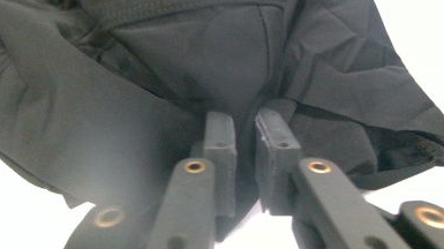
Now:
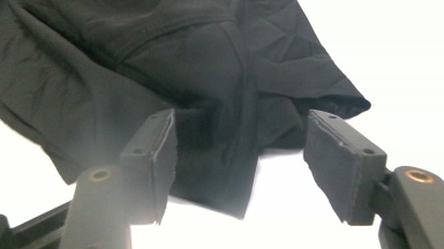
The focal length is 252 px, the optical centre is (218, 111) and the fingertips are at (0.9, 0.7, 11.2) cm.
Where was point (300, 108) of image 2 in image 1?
[374, 141]
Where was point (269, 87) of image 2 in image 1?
[328, 103]
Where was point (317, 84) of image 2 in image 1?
[395, 110]
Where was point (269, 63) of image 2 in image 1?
[332, 72]
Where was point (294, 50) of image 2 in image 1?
[365, 57]
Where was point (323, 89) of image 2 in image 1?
[404, 119]
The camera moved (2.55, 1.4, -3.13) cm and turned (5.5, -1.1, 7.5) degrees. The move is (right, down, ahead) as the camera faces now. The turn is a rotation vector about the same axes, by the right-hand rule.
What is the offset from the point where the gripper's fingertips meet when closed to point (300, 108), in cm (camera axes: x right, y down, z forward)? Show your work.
In image 1: (374, 141)
Lens distortion: small
With the camera's turn undone = (374, 141) rotated by (-5.5, 1.1, -7.5) degrees = (387, 145)
Disparity in x = 387 - 300 = 87 px
Pixels from centre = 387 - 218 = 169 px
Depth = (focal length × move right - pixels from centre × move ahead) / disparity = (252 × 2.55 - 169 × (-3.13)) / 87 = (642.6 - (-528.97)) / 87 = 1171.57 / 87 = 13.5 cm
Right of the camera = (x - centre x) × depth / focal length = (300 - 218) × 13.5 / 252 = 4.4 cm
Down from the camera = (y - centre y) × depth / focal length = (108 - 111) × 13.5 / 252 = -0.2 cm
Offset = (right, down, depth) - fingertips = (4.4, -0.2, 13.5) - (0.9, 0.7, 11.2) = (3.5, -0.9, 2.3) cm
If I closed now, would that point be between the fingertips? no
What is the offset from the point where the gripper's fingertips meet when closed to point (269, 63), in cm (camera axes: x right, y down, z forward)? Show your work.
In image 1: (332, 72)
Lens distortion: small
With the camera's turn undone = (332, 72) rotated by (-5.5, 1.1, -7.5) degrees = (332, 81)
Disparity in x = 332 - 269 = 63 px
Pixels from centre = 332 - 218 = 114 px
Depth = (focal length × move right - pixels from centre × move ahead) / disparity = (252 × 2.55 - 114 × (-3.13)) / 63 = (642.6 - (-356.82)) / 63 = 999.42 / 63 = 15.9 cm
Right of the camera = (x - centre x) × depth / focal length = (269 - 218) × 15.9 / 252 = 3.2 cm
Down from the camera = (y - centre y) × depth / focal length = (63 - 111) × 15.9 / 252 = -3.0 cm
Offset = (right, down, depth) - fingertips = (3.2, -3.0, 15.9) - (0.9, 0.7, 11.2) = (2.3, -3.7, 4.7) cm
If I closed now, would that point be between the fingertips? no
